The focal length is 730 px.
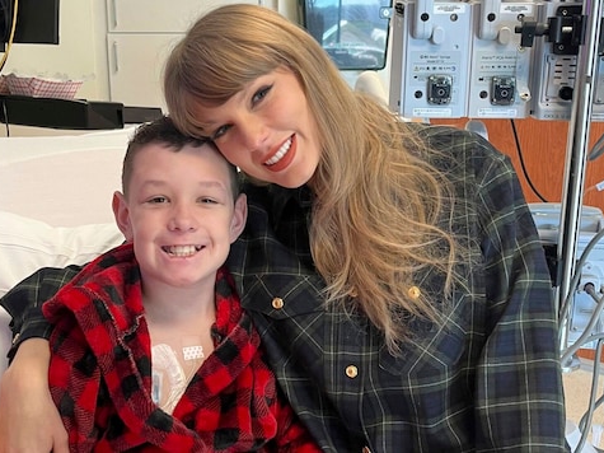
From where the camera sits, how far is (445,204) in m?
1.18

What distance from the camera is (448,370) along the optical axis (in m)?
1.14

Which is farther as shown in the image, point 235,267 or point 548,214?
point 548,214

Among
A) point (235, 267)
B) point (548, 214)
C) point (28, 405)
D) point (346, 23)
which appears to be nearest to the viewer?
point (28, 405)

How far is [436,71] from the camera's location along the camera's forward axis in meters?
1.54

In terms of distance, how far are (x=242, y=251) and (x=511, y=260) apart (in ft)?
1.41

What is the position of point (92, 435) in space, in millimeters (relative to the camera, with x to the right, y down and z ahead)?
(-298, 297, 1021)

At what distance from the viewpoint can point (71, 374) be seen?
1031 millimetres

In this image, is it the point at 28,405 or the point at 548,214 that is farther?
the point at 548,214

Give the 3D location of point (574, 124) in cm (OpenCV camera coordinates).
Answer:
(52, -20, 141)

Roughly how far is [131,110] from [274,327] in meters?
1.90

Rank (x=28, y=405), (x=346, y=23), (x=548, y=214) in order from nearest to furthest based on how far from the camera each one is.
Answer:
(x=28, y=405) < (x=548, y=214) < (x=346, y=23)

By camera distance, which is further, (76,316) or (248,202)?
(248,202)

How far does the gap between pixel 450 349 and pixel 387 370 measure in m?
0.11

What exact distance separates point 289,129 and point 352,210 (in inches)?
6.8

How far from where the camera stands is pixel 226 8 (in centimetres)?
108

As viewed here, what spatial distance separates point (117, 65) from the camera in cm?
415

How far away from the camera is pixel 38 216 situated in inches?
65.1

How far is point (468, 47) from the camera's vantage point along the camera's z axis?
1.52m

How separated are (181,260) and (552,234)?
2.81 ft

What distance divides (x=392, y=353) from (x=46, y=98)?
6.28 ft

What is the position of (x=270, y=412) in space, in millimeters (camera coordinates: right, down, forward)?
(-48, 278, 1081)

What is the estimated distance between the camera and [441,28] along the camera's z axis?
150 cm
